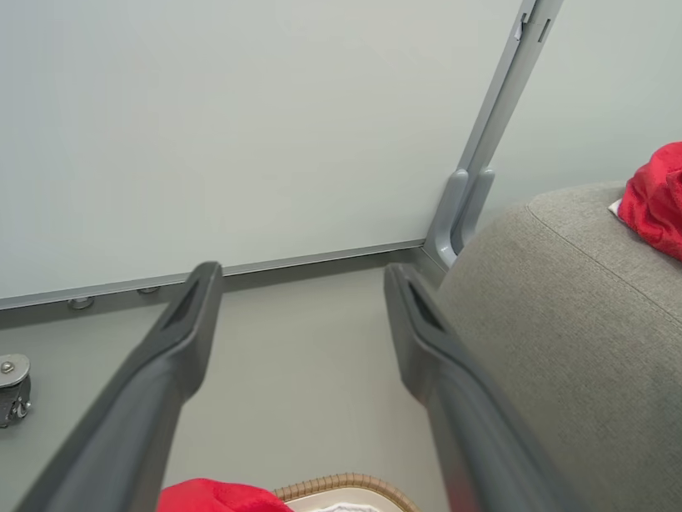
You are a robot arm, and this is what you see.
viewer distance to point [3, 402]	17 inches
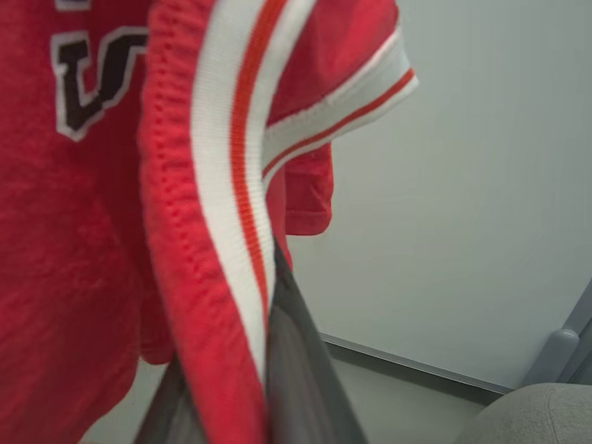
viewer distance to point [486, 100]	20 inches
